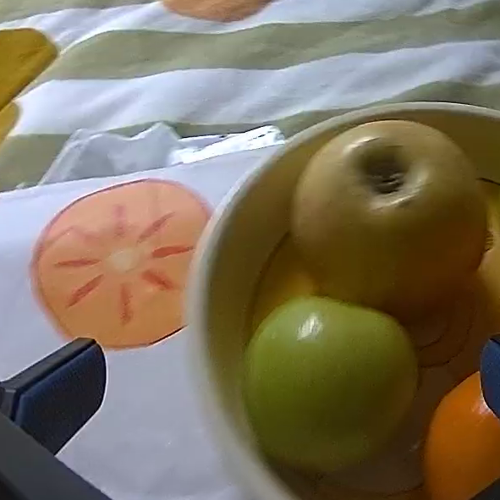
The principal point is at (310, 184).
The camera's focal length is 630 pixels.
**Question:** Locate the green apple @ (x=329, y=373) in 3D relative to the camera. Output x, y, z in m, where the axes are x right, y down, z forward.
**Answer:** 0.010, 0.049, 0.177

